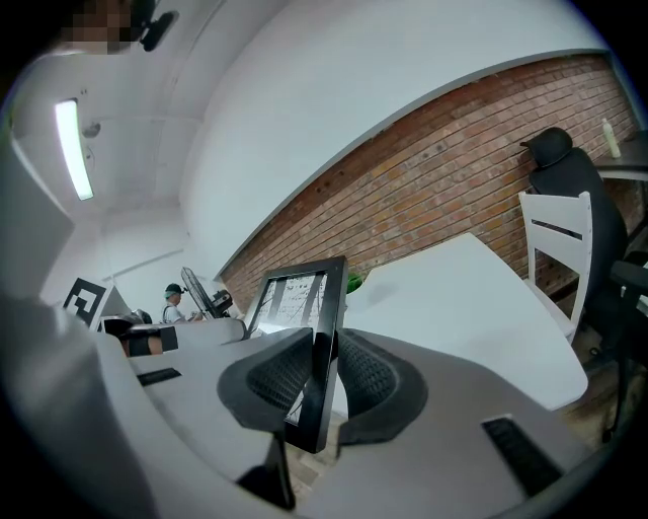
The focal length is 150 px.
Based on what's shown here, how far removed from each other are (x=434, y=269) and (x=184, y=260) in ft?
10.847

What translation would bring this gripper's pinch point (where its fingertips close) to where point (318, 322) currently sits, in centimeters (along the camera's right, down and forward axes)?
(0.2, 0.0, 1.0)

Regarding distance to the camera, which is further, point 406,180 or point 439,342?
point 406,180

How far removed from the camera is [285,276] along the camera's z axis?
15.0cm

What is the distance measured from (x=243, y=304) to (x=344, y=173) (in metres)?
2.364

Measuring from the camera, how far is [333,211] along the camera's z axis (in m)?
0.994

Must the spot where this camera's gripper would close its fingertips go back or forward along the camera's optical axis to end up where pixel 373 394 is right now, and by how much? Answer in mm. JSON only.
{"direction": "back", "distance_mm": 44}

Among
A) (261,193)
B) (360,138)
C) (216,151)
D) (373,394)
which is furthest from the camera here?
(216,151)

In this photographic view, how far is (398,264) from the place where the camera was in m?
0.814

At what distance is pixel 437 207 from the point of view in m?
0.685

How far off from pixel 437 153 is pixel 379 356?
95.3cm

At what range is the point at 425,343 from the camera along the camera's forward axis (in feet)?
0.925

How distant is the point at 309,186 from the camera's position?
1.014 m

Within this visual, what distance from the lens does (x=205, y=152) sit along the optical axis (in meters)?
1.317

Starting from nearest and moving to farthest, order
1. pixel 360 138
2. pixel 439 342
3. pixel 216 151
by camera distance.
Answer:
pixel 439 342, pixel 360 138, pixel 216 151

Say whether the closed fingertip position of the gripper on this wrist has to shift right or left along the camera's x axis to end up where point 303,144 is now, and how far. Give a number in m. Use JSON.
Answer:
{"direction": "left", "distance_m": 0.121}

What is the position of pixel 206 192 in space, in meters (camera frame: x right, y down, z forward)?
(-1.442, -0.775, 1.514)

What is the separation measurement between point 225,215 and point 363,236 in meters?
1.413

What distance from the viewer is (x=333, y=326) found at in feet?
0.365

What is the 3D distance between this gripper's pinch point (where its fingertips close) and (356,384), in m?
0.047

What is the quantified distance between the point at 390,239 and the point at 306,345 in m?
0.886

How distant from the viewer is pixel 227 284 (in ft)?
7.629

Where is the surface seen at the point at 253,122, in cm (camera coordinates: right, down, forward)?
(-54.3, -102.1, 89.0)

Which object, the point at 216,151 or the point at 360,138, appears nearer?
the point at 360,138

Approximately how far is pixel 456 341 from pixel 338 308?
1.027 feet

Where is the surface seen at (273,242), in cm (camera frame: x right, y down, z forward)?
(-47.1, -12.2, 137.6)

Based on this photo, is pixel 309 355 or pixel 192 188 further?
pixel 192 188
